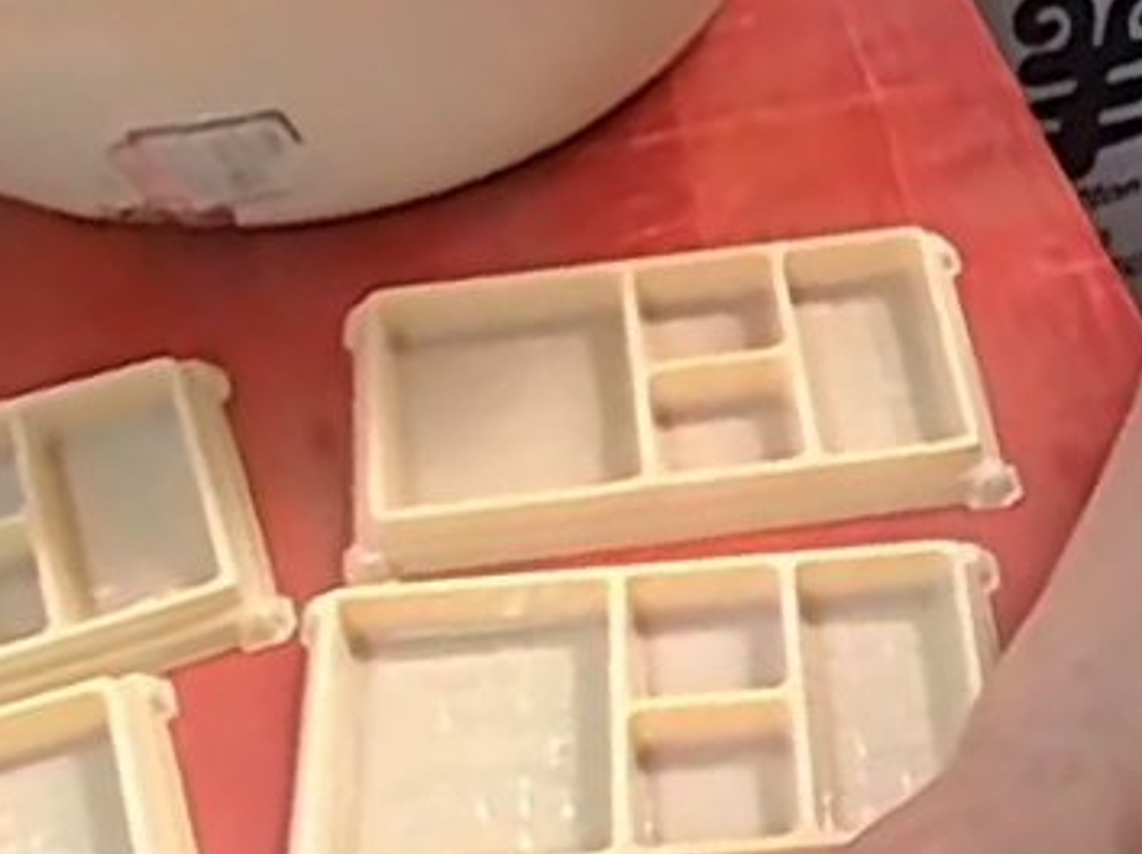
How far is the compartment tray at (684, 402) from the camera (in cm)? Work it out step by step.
Edge pixels: (353, 442), (977, 363)
True span ≈ 13.6 cm
Span in the image = √((977 - 353)² + (442 - 363)²) = 629 px
Focal length ≈ 1930 px
Depth = focal length · true span / span in the image = 1930 · 13.6 / 629 = 41.7 cm
